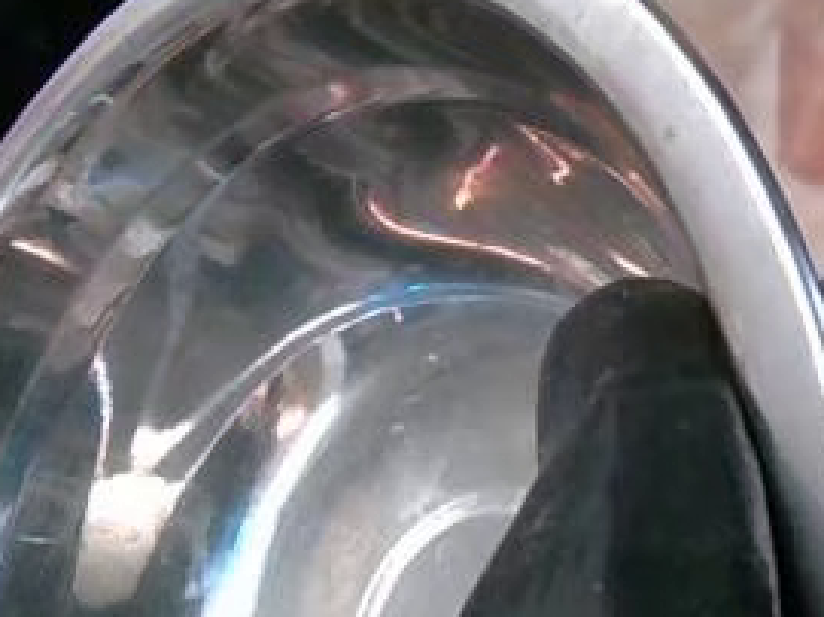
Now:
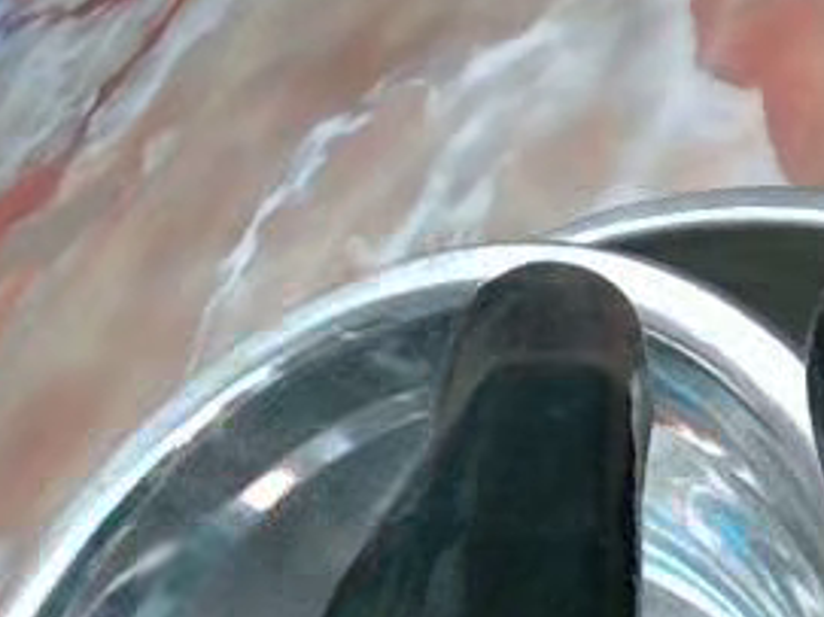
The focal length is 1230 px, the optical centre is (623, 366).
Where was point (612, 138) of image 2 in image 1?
hidden
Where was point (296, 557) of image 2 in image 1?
hidden
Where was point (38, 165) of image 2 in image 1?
hidden
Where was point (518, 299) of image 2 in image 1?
on the gripper
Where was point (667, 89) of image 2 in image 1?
hidden
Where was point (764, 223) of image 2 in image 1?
hidden
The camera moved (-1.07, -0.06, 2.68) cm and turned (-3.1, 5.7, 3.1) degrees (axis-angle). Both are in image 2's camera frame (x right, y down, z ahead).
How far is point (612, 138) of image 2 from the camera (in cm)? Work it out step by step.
Match in image 1: hidden, so can't triangulate
Depth ~ 25.5 cm
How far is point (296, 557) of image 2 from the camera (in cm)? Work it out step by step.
Match in image 1: hidden, so can't triangulate
Depth ~ 17.9 cm
